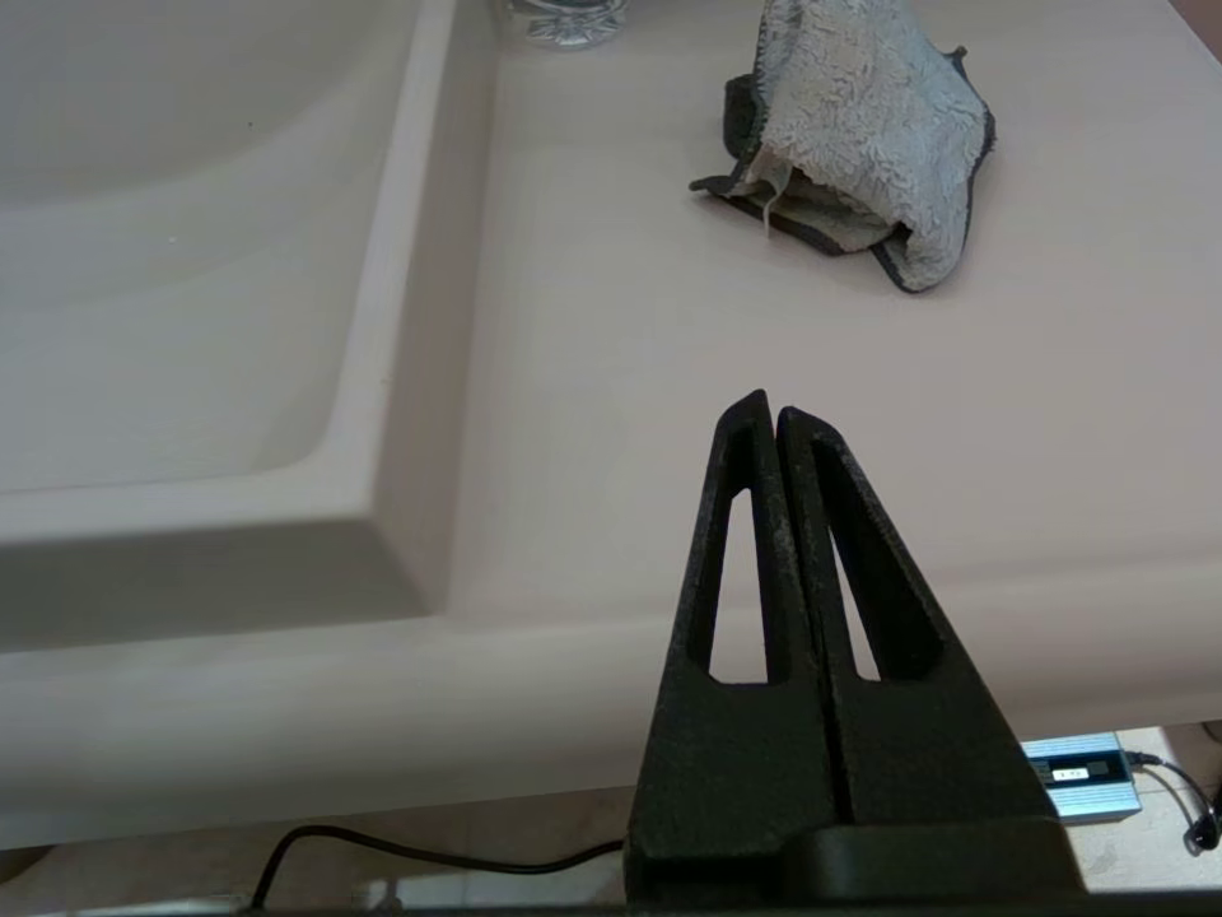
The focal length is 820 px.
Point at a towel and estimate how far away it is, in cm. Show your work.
Pixel: (866, 127)
Opposite edges: (747, 73), (974, 179)
Span in pixels = √((974 - 747)² + (179 - 73)²) = 251 px
True span ≈ 9.5 cm
Distance = focal length × true span / span in pixels = 820 × 9.5 / 251 = 31.0 cm
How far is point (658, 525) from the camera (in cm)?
25.5
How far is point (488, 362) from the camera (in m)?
0.294
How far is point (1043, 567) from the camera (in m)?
0.251
